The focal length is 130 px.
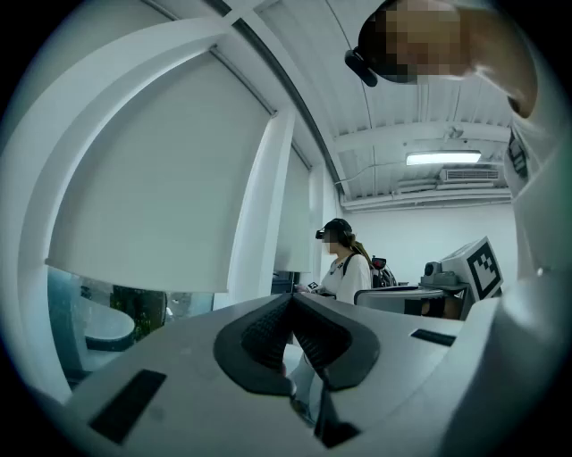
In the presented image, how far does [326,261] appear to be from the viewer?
58.61 inches

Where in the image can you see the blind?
(153,204)

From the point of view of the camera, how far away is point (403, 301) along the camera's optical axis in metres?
0.11

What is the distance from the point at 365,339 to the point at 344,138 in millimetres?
2013

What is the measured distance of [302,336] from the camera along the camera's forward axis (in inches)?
3.35

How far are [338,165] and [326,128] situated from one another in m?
0.65

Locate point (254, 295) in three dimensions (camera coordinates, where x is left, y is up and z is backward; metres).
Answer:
(0.160, -0.320, -0.592)

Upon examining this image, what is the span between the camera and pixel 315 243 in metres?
1.43

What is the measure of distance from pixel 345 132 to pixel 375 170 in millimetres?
981

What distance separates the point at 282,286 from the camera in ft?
3.93

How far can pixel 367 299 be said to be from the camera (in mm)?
141

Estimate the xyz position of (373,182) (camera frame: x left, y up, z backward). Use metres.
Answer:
(-1.645, 0.896, -2.286)

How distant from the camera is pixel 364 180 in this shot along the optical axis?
2.30 metres

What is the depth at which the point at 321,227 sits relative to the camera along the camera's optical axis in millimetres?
1463
